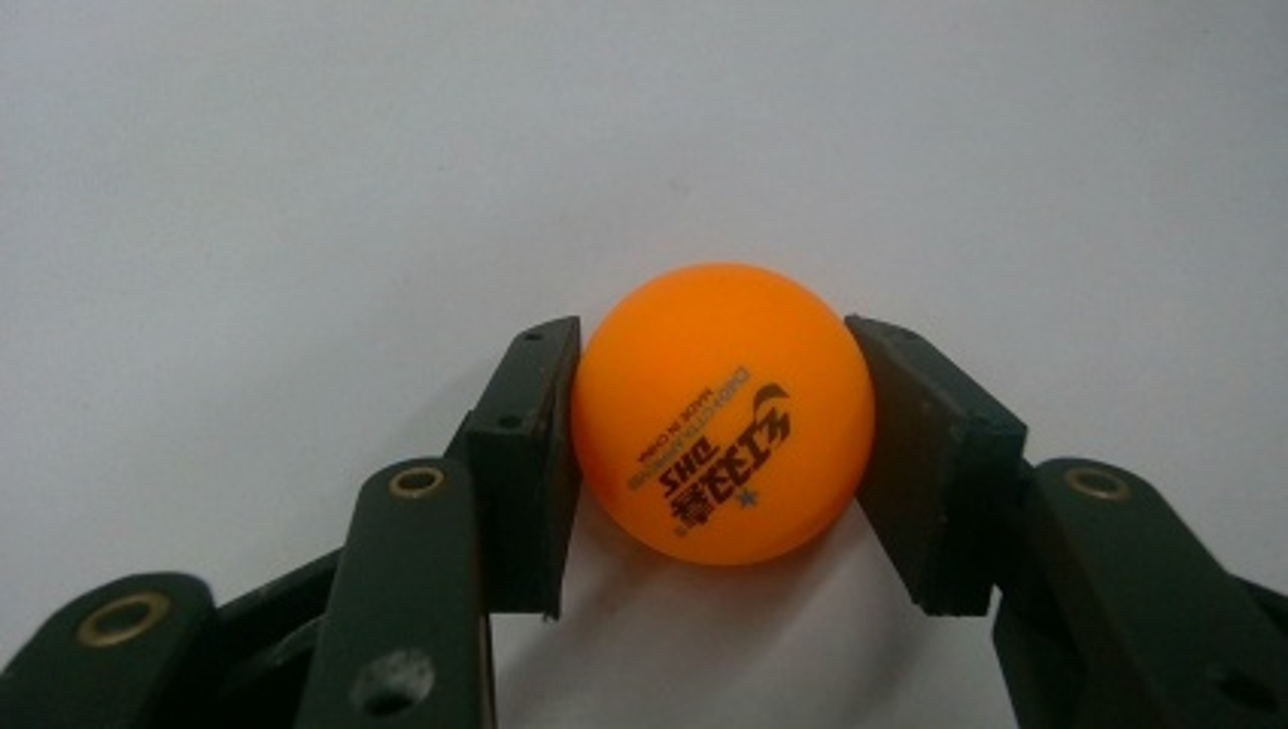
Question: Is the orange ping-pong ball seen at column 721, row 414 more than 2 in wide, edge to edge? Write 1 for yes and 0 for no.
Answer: 0

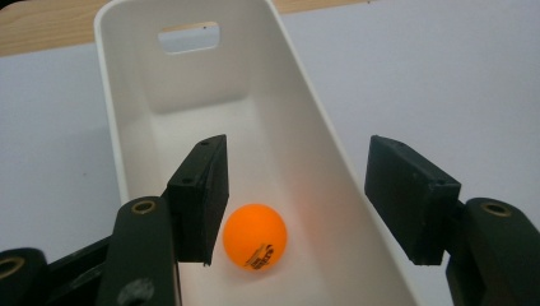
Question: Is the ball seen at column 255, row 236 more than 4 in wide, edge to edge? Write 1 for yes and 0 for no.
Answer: 0

